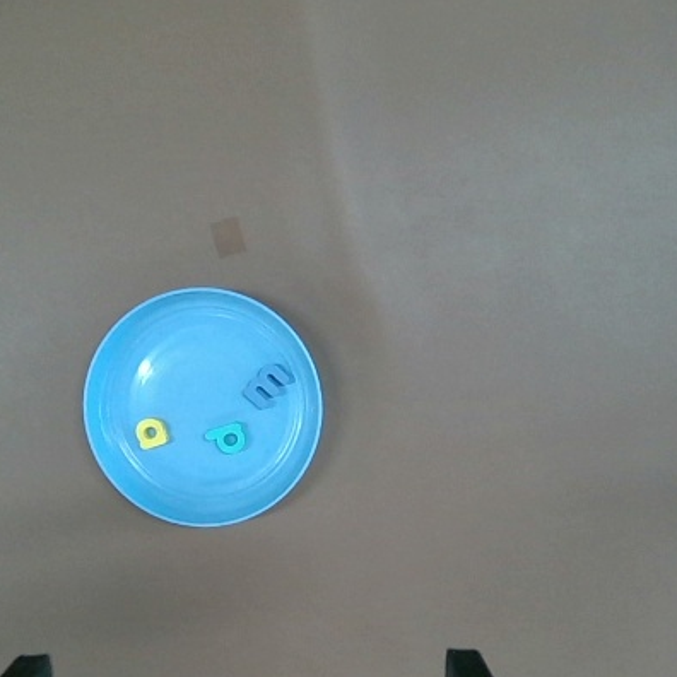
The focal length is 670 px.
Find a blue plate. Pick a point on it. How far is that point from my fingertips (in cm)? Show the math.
Where the fingertips would meet: pixel (252, 664), depth ≈ 16.4 cm
Blue plate: pixel (204, 397), depth ≈ 56.6 cm
Ahead = object depth − fingertip depth = 56.6 − 16.4 = 40.2 cm
Right of the fingertips ≈ -6.6 cm
Down from the fingertips ≈ -7.7 cm
Total distance = √(ahead² + right² + down²) = √(40.2² + (-6.6)² + (-7.7)²) = 41.5 cm
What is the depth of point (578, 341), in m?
0.553
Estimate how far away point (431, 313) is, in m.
0.555
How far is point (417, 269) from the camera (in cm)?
55.2
